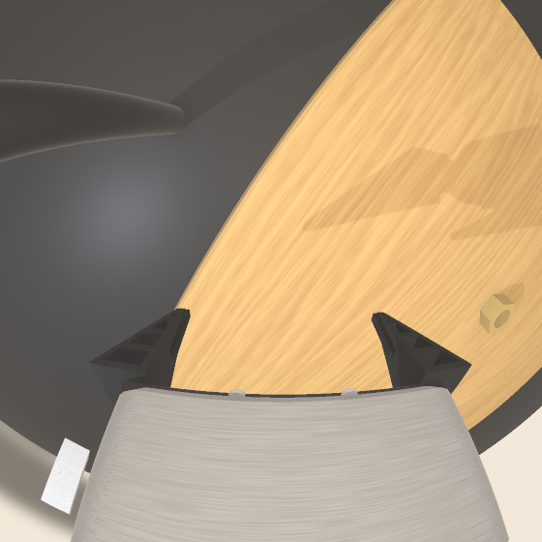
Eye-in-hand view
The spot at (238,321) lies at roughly 7 inches from the camera.
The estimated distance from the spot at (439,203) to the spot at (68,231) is 44 inches.
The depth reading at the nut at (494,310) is 7 inches.
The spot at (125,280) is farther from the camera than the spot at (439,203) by 31 inches.
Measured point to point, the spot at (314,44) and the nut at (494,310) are 31 inches apart.
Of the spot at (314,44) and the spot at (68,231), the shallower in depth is the spot at (314,44).
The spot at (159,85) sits 24 inches from the camera.
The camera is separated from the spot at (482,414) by 12 inches.
